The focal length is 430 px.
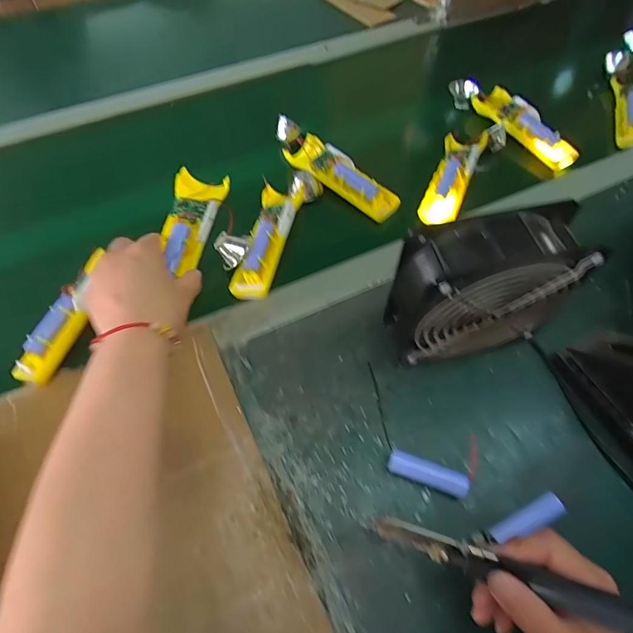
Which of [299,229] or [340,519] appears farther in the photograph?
[299,229]

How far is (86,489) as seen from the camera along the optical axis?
0.23m

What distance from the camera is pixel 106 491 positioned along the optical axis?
0.753 feet

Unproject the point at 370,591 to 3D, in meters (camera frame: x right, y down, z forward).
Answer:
(0.042, 0.210, 0.328)

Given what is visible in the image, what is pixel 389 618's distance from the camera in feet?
1.04

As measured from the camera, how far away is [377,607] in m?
0.32

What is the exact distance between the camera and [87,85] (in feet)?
2.38

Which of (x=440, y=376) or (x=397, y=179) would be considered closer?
(x=440, y=376)

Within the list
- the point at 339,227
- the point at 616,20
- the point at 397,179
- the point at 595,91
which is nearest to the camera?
the point at 339,227

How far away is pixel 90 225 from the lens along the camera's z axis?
2.625 ft

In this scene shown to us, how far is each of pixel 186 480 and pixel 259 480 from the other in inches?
2.38

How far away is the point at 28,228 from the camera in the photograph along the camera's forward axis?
2.466 feet

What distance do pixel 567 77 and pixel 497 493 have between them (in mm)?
799

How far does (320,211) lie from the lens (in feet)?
1.76

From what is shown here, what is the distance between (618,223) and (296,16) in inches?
23.22

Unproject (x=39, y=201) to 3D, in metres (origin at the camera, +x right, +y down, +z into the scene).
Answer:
(-0.485, -0.201, 0.752)

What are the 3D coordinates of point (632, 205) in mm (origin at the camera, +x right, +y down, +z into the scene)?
(353, -124, 480)

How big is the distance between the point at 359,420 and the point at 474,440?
103 millimetres

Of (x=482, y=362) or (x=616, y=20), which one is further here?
(x=616, y=20)

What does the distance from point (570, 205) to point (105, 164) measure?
0.75 meters

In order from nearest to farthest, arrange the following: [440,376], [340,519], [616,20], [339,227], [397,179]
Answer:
[340,519] → [440,376] → [339,227] → [616,20] → [397,179]

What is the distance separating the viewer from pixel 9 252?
73.9 centimetres

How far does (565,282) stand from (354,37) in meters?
0.54
